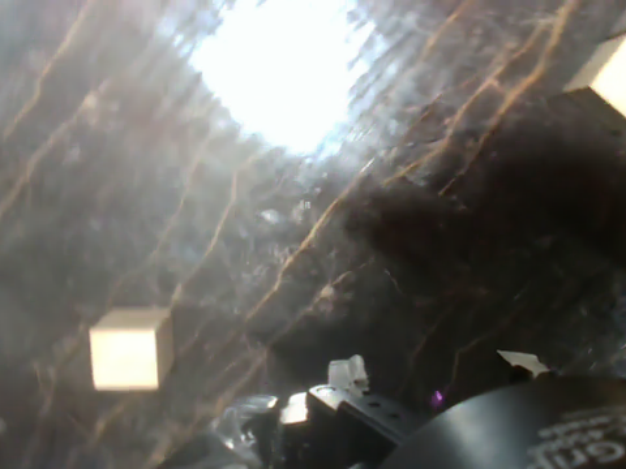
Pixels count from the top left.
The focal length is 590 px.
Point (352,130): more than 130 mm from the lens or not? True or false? True
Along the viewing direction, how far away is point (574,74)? I'd say 280 mm.
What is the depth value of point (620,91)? It's 251 mm away.
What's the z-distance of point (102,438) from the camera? The camera is 313 mm from point (102,438).
